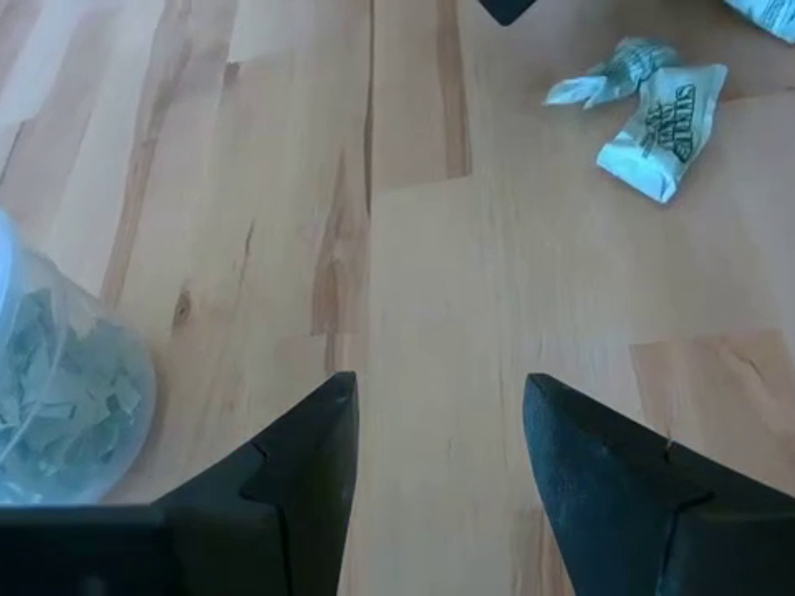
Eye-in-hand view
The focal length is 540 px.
Wrist camera up/down from the tool axis toward the translucent bin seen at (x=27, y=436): down
fingertip approach distance the translucent bin (centimetres): 3
L/R offset from the fingertips to the translucent bin (centimetres; positive means right): -11
